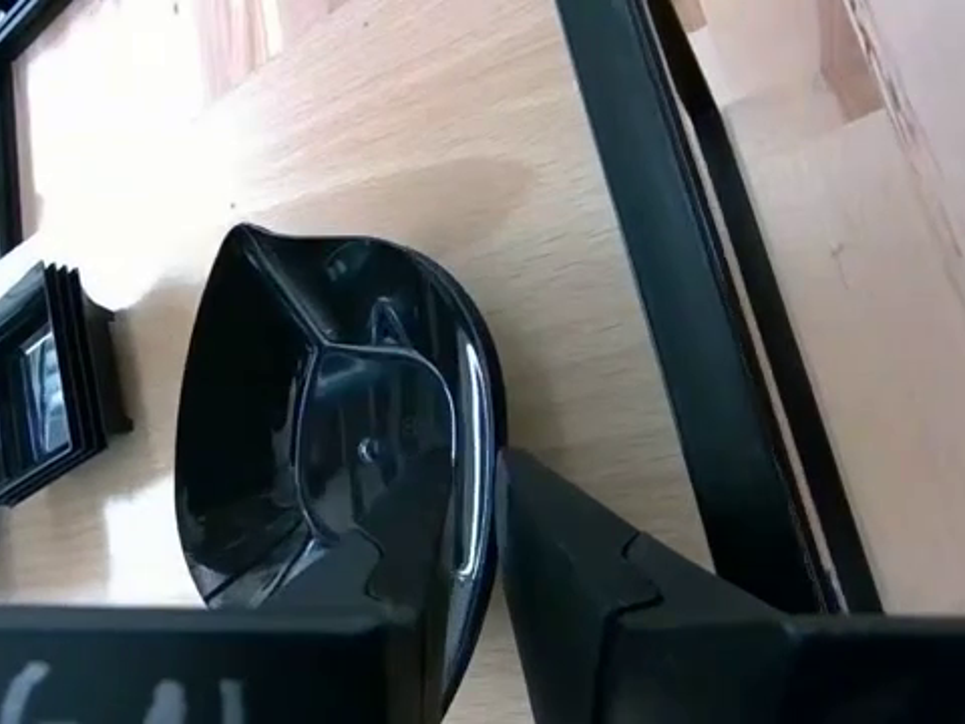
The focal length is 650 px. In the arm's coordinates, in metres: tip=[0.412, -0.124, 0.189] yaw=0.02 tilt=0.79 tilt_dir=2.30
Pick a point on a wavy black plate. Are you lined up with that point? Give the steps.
Wavy black plate: at (328, 435)
Spot straight below the gripper: (561, 488)
Error right in the picture ≈ -0.055 m
Error up in the picture ≈ 0.014 m
Picture right, in the arm's axes = (cos(yaw), sin(yaw)) = (cos(0.02), sin(0.02)) = (1.000, 0.020)
Picture up, in the arm's axes = (-sin(yaw), cos(yaw)) = (-0.020, 1.000)
Move = error right × picture right + error up × picture up = -0.055 × (1.000, 0.020) + 0.014 × (-0.020, 1.000) = (-0.055, 0.013) m
Goal = tip + move = (0.412, -0.124) + (-0.055, 0.013) = (0.357, -0.111) m
Length of the move = √((-0.055)² + 0.013²) = 0.057 m
Lined up (within 0.02 m)? 0.057 ≥ 0.02, so no
